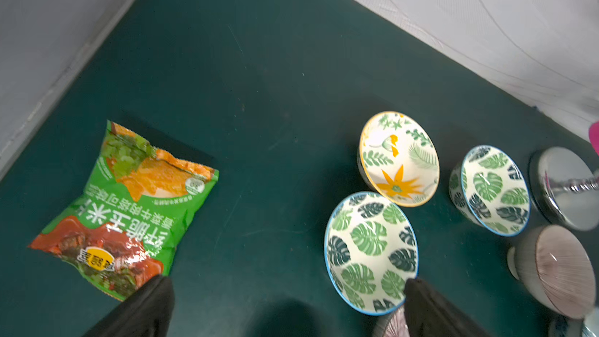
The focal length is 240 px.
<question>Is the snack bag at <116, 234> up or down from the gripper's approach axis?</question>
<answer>down</answer>
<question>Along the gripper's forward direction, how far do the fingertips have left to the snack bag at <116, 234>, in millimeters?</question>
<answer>110 millimeters</answer>
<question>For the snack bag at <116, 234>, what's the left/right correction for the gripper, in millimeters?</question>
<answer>left: 162 millimeters</answer>
